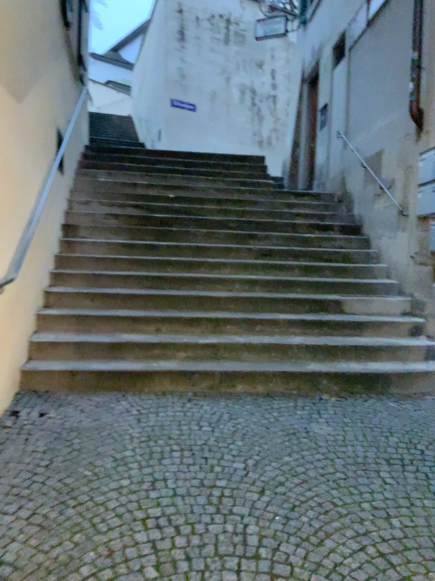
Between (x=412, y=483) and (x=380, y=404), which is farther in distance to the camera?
(x=380, y=404)

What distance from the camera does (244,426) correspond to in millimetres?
3082

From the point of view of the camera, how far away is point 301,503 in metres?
2.22

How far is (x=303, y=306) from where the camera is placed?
464cm

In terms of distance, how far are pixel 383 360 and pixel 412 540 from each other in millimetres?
2209

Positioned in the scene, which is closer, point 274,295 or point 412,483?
point 412,483

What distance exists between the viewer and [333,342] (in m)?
4.20

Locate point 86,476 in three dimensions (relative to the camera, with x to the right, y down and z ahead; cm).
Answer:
(-63, 93, 233)

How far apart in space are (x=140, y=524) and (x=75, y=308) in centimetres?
256

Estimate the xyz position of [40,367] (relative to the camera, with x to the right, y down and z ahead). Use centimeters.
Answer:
(-131, 62, 359)

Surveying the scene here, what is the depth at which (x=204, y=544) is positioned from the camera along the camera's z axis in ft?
6.27

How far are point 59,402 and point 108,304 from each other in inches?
50.0

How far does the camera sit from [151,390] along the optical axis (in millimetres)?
3645

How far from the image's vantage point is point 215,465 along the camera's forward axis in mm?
2551

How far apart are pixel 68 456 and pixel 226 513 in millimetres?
915

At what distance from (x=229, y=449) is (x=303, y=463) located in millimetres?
424

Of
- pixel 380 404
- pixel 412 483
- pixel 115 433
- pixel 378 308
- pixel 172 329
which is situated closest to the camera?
pixel 412 483

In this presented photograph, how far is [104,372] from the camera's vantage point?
3760 millimetres

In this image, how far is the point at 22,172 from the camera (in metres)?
2.94

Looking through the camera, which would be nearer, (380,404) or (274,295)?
(380,404)

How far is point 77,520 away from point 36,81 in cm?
281

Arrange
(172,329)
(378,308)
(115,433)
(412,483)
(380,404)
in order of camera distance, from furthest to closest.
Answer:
(378,308) > (172,329) > (380,404) > (115,433) > (412,483)

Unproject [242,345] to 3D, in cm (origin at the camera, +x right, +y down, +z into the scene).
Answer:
(22, 52, 412)
